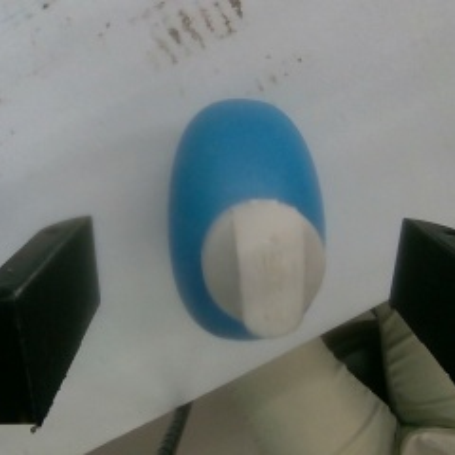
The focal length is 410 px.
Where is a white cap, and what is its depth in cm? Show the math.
Position in the image: (262, 249)
Endpoints: (214, 222), (310, 302)
Size in pixels = sqrt((310 - 214)^2 + (302 - 222)^2) = 125 px
Actual size: about 3.2 cm
Distance = focal length * actual size / size in pixels = 410 * 3.2 / 125 = 10.5 cm
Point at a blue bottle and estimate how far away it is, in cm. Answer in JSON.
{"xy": [245, 201], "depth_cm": 11.3}
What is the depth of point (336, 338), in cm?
56.2
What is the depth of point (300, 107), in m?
0.29
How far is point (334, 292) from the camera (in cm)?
30.8
